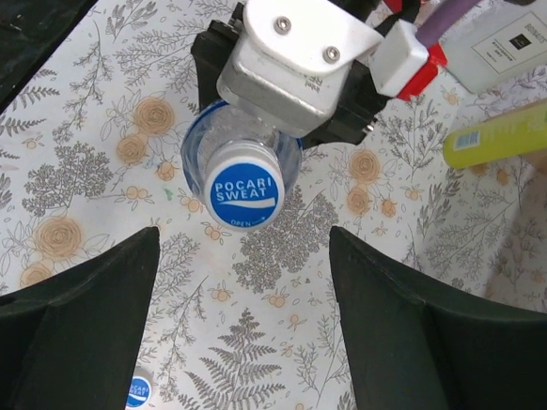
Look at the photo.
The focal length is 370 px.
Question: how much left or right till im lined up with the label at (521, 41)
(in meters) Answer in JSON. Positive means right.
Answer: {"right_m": 0.284}

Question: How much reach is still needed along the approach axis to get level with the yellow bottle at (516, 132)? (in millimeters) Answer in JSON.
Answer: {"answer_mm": 193}

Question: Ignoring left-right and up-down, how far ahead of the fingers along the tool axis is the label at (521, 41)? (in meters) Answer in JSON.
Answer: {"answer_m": 0.279}

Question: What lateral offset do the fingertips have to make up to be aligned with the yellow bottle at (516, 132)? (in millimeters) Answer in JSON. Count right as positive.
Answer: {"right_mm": 265}

